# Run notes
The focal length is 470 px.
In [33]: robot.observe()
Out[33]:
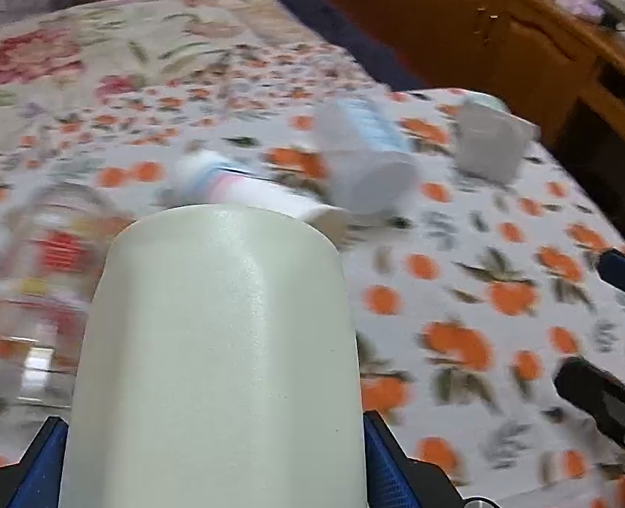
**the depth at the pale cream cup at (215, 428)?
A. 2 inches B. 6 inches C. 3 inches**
C

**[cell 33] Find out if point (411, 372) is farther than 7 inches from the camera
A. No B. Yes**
B

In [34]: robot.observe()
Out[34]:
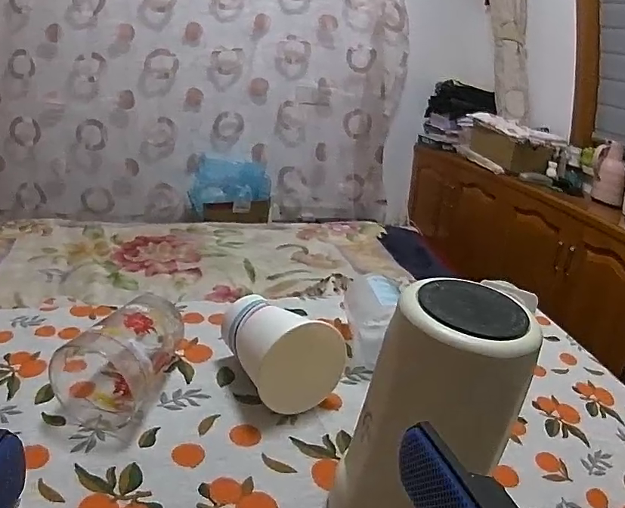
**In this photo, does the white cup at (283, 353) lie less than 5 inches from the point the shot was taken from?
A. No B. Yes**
A

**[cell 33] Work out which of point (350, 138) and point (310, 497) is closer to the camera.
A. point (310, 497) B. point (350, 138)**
A

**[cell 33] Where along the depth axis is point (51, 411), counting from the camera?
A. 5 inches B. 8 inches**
B

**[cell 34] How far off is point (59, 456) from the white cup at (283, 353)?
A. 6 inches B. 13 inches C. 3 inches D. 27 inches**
A

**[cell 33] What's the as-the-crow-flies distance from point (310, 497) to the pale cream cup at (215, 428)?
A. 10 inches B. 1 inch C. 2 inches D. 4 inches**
B

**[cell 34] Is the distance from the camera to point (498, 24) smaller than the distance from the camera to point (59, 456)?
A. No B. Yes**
A

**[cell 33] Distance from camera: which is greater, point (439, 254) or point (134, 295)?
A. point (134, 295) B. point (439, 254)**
B

